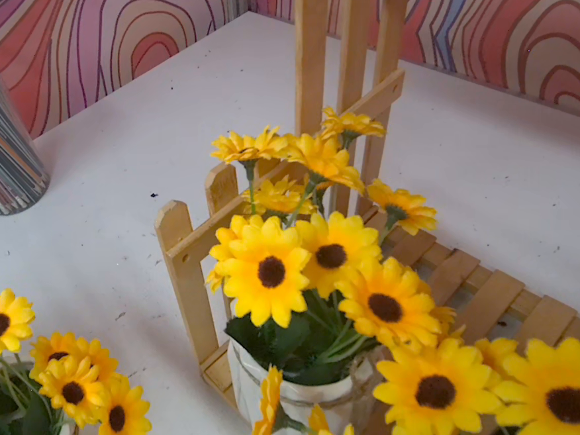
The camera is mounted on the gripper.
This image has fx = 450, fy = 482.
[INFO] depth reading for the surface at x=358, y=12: 283 mm
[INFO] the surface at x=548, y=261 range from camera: 431 mm
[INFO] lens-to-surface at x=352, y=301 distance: 178 mm
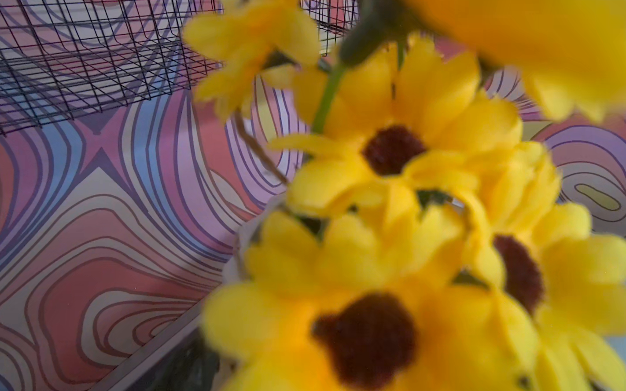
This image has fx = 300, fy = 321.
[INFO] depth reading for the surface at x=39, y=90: 313 mm
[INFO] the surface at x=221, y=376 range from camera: 103 mm
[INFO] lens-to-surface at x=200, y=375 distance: 96 mm
